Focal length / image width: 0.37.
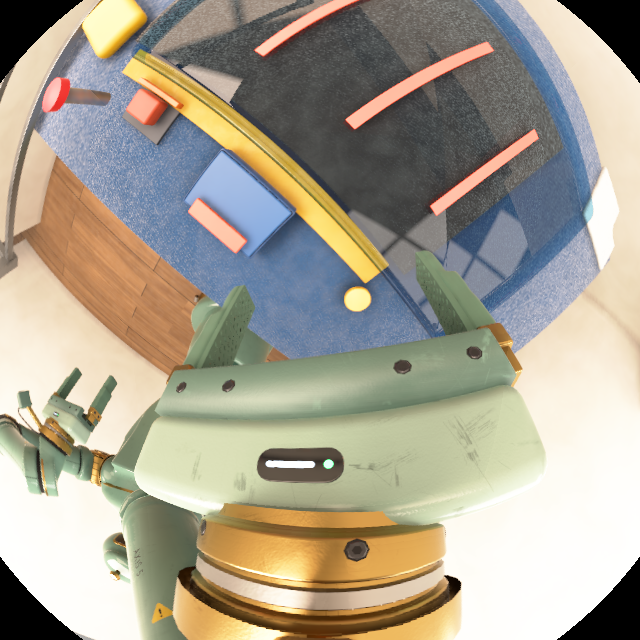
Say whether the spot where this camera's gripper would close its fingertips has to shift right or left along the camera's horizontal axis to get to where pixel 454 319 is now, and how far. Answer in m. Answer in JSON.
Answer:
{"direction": "right", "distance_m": 0.050}

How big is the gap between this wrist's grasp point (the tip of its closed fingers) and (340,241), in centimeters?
28.2

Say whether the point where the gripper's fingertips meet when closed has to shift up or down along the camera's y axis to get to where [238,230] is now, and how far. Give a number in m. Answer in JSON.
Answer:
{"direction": "up", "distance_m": 0.117}

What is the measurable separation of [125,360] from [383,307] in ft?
6.283

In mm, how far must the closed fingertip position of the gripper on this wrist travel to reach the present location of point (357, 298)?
312

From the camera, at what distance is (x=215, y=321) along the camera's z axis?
12.4 centimetres

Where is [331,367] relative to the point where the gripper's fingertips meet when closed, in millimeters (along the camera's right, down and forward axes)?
(-3, 38, -86)

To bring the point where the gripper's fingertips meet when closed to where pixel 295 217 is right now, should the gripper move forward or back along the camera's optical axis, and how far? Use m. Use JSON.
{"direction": "forward", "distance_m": 0.241}

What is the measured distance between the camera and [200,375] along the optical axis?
0.242ft

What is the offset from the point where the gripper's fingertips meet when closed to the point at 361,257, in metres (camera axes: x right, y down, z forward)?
(0.070, -0.089, 0.274)

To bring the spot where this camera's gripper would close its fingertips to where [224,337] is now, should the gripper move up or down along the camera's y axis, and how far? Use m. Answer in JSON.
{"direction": "down", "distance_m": 0.035}

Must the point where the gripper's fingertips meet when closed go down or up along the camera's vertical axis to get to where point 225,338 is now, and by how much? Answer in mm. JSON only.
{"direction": "down", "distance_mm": 35}

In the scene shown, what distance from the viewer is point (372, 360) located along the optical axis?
2.47 inches

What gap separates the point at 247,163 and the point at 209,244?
170 mm

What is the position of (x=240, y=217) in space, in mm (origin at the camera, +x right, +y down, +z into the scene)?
(-124, -160, 336)

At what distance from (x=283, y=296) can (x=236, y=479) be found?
45.0 centimetres

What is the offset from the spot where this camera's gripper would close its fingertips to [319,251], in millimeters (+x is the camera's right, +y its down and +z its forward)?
(-7, -101, 278)

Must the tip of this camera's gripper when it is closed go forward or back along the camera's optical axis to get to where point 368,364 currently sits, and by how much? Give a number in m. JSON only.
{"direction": "back", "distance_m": 0.088}

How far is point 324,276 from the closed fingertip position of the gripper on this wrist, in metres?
0.313

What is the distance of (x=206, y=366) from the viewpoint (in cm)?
10.1
